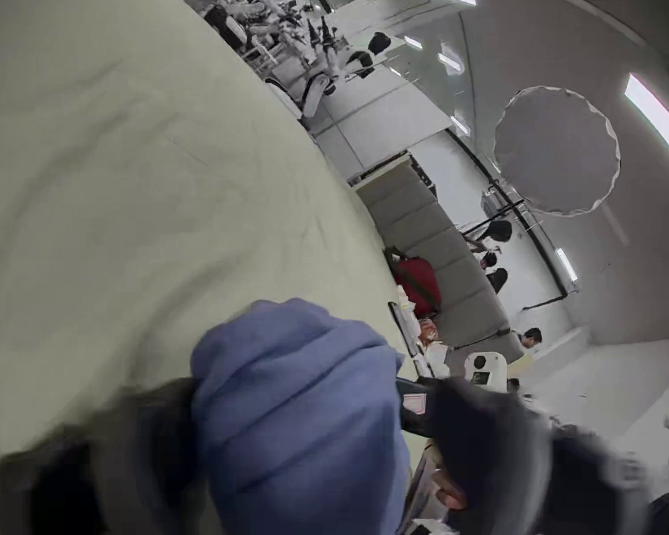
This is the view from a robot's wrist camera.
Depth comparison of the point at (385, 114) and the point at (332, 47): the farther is the point at (385, 114).
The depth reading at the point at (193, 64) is 25.9 cm.
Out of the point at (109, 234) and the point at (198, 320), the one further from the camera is the point at (198, 320).
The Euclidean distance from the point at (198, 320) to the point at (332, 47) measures 244.6 cm.
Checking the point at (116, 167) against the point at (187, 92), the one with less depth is the point at (116, 167).
